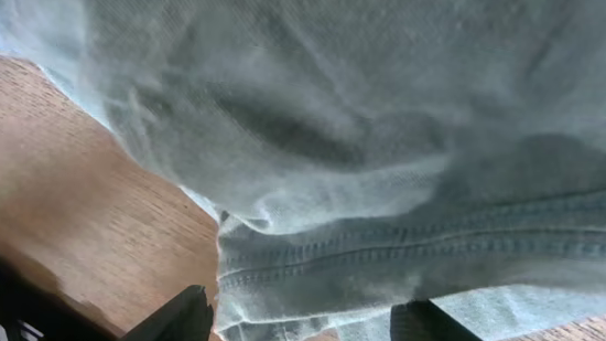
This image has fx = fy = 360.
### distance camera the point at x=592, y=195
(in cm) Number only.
7.1

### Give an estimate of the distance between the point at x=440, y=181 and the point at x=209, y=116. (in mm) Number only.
50

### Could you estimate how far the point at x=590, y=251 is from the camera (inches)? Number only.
2.8

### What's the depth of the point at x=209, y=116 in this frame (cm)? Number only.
6.8

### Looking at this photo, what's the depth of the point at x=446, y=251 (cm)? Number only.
8.3

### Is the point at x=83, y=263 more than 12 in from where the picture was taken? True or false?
false

